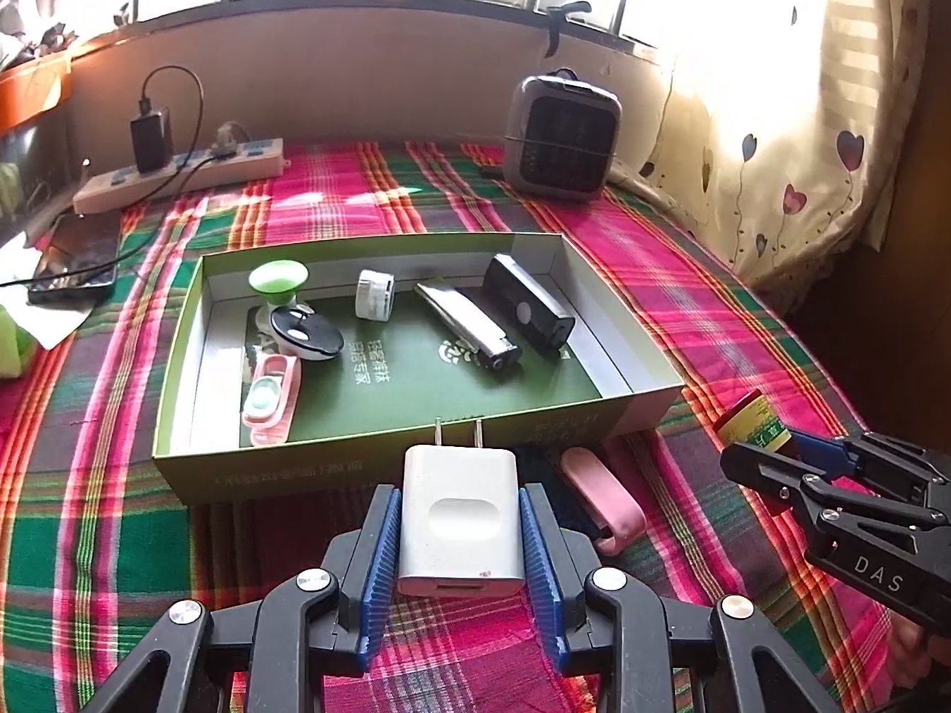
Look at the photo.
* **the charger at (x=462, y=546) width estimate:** 3.0 centimetres
